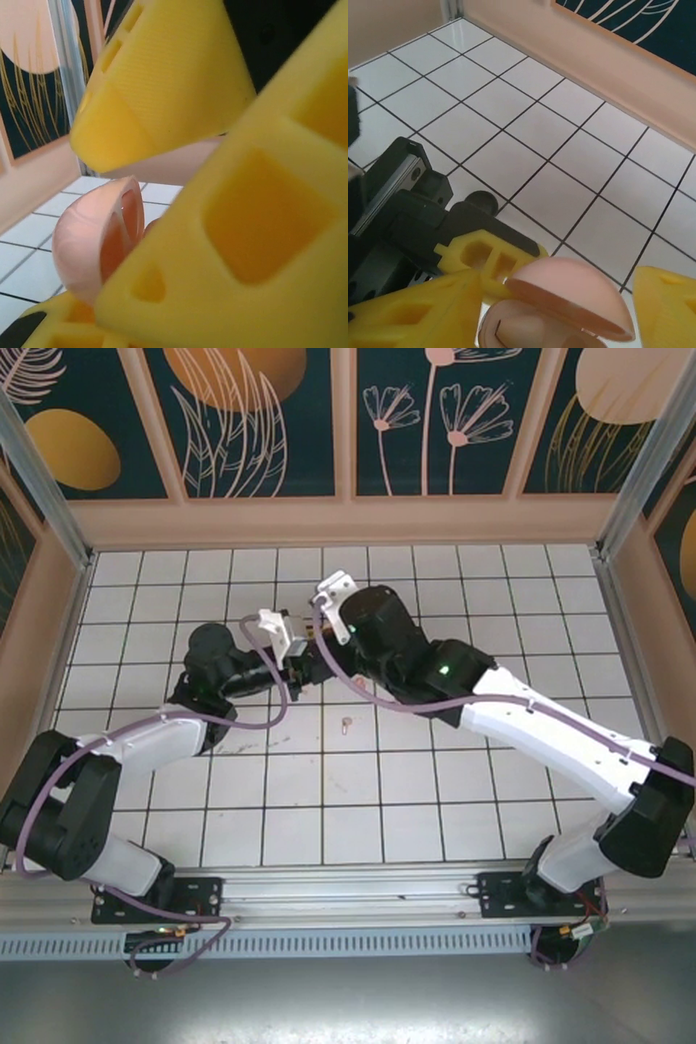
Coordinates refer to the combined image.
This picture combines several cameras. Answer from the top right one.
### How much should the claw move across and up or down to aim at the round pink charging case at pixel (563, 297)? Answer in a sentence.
0.2 centimetres to the right and 0.3 centimetres down should do it.

